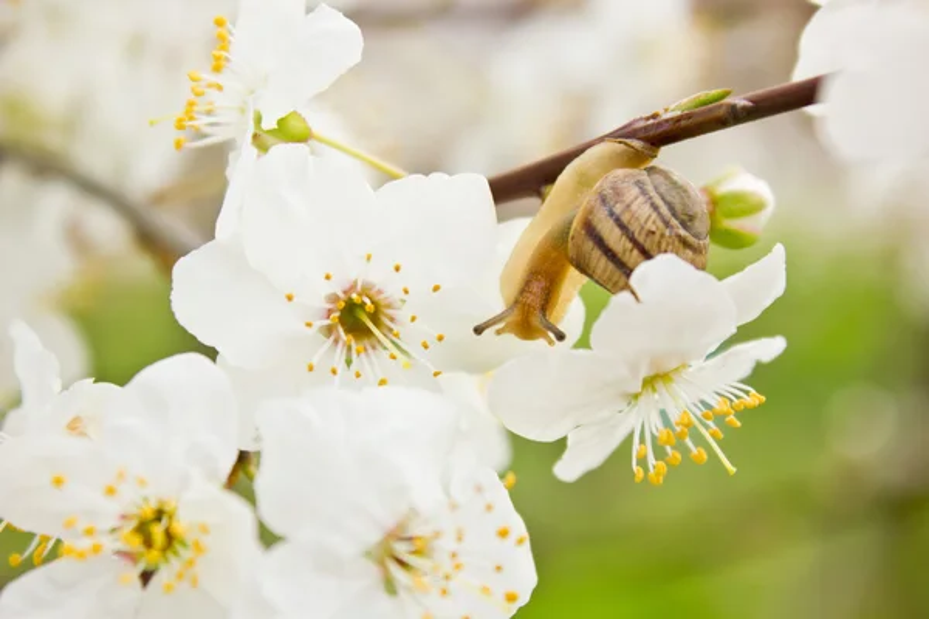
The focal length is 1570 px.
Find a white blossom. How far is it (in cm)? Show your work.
Pixel: (349, 279)
Edge pixels: (175, 285), (575, 310)
Apparent span = √((575 - 175)² + (310 - 285)²) = 401 px
Actual span ≈ 2.4 cm
Distance from the camera = focal length × actual span / apparent span = 1570 × 2.4 / 401 = 9.4 cm
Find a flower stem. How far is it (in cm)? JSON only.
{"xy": [361, 157], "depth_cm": 9.6}
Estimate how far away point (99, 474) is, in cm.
8.6
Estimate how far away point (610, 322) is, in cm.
8.5
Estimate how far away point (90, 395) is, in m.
0.09
